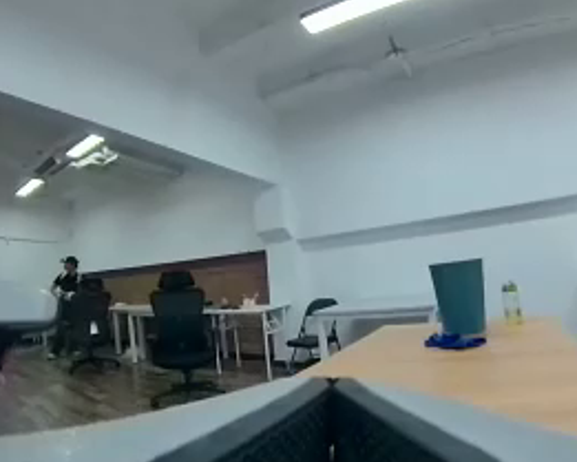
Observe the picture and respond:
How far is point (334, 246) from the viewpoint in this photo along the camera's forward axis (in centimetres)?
363.1

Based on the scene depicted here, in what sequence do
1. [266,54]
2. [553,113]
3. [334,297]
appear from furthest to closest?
[334,297] > [266,54] > [553,113]

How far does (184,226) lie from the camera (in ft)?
15.417

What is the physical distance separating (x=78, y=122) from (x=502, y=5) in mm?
3628

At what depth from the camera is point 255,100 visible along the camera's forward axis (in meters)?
3.570

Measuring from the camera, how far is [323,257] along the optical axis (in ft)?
12.106

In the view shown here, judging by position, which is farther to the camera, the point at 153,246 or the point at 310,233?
the point at 153,246

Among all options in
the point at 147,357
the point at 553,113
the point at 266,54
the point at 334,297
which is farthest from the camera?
the point at 147,357

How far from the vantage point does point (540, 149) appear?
2470mm

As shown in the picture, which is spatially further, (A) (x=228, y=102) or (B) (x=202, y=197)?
(B) (x=202, y=197)

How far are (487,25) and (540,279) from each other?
2.447 m

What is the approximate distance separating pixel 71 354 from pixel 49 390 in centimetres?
187.7

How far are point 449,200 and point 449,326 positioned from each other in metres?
2.107

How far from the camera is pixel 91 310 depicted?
3.782 metres

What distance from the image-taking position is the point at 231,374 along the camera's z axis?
136.40 inches

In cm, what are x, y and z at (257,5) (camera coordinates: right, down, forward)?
(-32.3, -198.1, 259.6)

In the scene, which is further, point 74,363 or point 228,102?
point 74,363

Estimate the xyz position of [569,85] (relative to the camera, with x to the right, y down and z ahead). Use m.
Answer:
(2.621, -1.378, 2.301)

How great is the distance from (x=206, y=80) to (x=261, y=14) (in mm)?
788

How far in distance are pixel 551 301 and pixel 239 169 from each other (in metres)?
3.169

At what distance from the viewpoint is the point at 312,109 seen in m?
3.754

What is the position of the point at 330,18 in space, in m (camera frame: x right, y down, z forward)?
(0.262, -1.494, 2.068)

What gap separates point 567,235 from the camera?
2362 mm
